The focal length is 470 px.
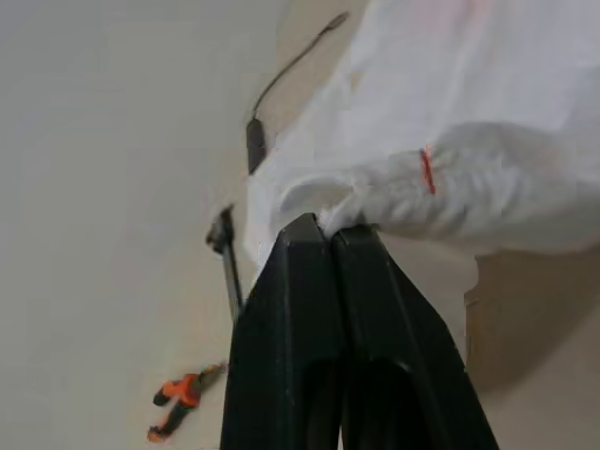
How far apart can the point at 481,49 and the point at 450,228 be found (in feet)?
0.448

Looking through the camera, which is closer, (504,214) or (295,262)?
(295,262)

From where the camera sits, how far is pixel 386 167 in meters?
0.093

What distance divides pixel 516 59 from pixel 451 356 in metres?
0.156

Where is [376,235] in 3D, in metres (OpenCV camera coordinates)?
(0.013, 0.002, 0.081)

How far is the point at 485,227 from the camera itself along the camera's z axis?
100mm

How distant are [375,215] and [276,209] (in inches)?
1.10

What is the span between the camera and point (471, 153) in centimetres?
10.8

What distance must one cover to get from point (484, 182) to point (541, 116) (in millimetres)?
66

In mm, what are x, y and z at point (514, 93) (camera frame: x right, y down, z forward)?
(78, -48, 170)

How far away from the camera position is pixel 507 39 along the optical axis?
0.189 m

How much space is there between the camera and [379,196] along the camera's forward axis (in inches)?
3.46

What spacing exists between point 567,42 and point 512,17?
0.033m

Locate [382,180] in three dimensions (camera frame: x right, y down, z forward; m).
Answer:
(0.016, -0.009, 0.091)

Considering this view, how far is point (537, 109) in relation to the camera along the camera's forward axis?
15.5 cm

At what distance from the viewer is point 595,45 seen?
0.158 meters

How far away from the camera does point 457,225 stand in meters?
0.097

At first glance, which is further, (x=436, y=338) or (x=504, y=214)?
(x=504, y=214)

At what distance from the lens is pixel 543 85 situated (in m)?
0.163
